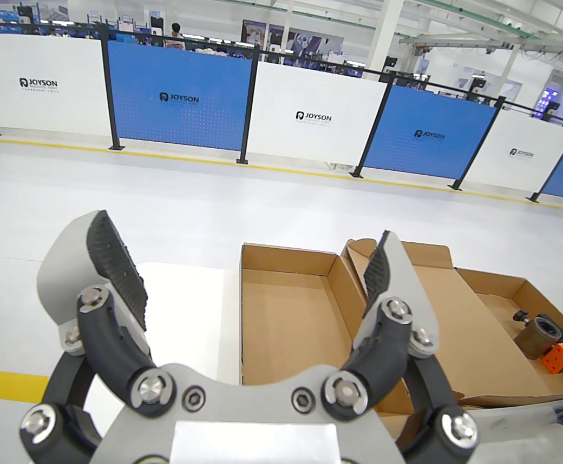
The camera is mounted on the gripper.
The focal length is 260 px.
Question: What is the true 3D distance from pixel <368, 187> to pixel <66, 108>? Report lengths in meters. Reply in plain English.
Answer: About 3.30 m.

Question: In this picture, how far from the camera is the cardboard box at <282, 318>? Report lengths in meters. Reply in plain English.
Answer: Maybe 0.49 m.

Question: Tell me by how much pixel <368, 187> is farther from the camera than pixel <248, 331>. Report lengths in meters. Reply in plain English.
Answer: Approximately 2.52 m.

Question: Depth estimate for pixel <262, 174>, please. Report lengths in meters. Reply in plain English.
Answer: Looks like 2.64 m.

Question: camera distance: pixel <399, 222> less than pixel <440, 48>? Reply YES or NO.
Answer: YES

